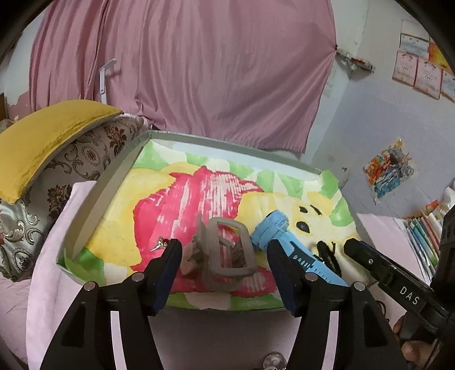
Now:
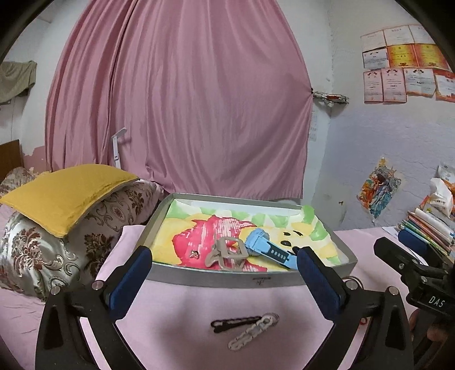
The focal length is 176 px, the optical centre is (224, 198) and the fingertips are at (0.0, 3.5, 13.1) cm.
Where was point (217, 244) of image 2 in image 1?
[202, 237]
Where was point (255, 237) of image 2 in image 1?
[271, 230]
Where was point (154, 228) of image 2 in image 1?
[111, 186]
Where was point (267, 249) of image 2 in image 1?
[289, 253]
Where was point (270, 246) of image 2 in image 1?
[293, 248]
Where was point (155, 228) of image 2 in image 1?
[113, 186]
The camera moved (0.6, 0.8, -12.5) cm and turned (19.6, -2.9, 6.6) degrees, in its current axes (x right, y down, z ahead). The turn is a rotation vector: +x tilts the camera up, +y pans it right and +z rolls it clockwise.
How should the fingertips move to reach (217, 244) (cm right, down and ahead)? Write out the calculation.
In image 1: (202, 237)
Lens distortion: small
Corrected for the turn = (202, 237) rotated by (-19.6, 2.9, -6.6) degrees = (218, 310)
Parallax in y = 310 − 244 = 66 px
Pixels from centre = 310 − 198 = 112 px
Depth = (focal length × move down − pixels from centre × move ahead) / parallax = (176 × 0.8 − 112 × (-12.5)) / 66 = (140.8 − (-1400)) / 66 = 1540.8 / 66 = 23.3 cm
Right of the camera ≈ -1.0 cm
Down from the camera ≈ 6.3 cm
From the fingertips = (right, down, depth) − fingertips = (-1.0, 6.3, 23.3) − (0.0, 3.5, 13.1) = (-1.0, 2.8, 10.2) cm
Would closing now pinch that exact spot? no
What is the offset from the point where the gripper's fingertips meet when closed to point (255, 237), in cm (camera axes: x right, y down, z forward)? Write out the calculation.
In image 1: (271, 230)
Lens distortion: small
Corrected for the turn = (271, 230) rotated by (-19.6, 2.9, -6.6) degrees = (295, 293)
Parallax in y = 293 − 237 = 56 px
Pixels from centre = 293 − 198 = 95 px
Depth = (focal length × move down − pixels from centre × move ahead) / parallax = (176 × 0.8 − 95 × (-12.5)) / 56 = (140.8 − (-1187.5)) / 56 = 1328.3 / 56 = 23.7 cm
Right of the camera = (x − centre x) × depth / focal length = (255 − 224) × 23.7 / 176 = 4.2 cm
Down from the camera = (y − centre y) × depth / focal length = (237 − 198) × 23.7 / 176 = 5.3 cm
From the fingertips = (right, down, depth) − fingertips = (4.2, 5.3, 23.7) − (0.0, 3.5, 13.1) = (4.2, 1.8, 10.6) cm
Would closing now pinch that exact spot? no
